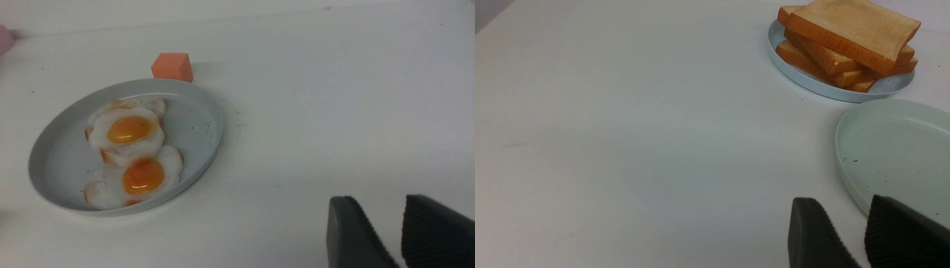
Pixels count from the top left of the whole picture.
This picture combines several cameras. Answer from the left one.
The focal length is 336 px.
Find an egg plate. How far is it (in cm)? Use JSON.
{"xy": [192, 123], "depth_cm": 35.6}
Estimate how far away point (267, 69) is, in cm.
41.9
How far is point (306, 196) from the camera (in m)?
0.279
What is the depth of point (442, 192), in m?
0.269
